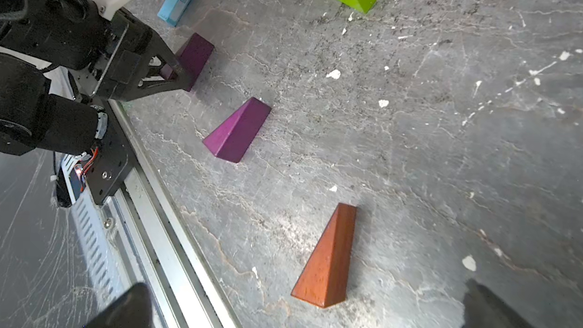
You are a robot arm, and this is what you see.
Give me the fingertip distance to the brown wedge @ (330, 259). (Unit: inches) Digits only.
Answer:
4.2
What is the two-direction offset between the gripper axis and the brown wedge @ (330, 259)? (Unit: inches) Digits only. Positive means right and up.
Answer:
0.4, -2.9
